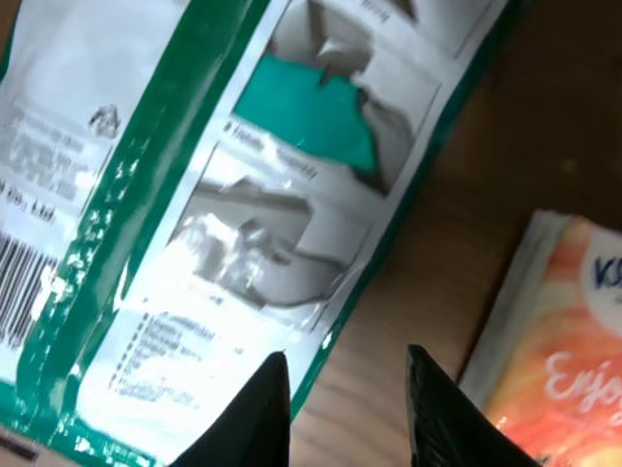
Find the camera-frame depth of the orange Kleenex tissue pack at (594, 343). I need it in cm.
Approximately 10.9 centimeters.
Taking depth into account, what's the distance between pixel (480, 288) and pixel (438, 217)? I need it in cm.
It comes to 2.8 centimeters.
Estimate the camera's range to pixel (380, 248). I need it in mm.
Looks like 130 millimeters.
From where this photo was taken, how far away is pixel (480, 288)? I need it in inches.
About 5.5 inches from the camera.
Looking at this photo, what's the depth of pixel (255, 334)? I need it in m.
Approximately 0.131 meters.
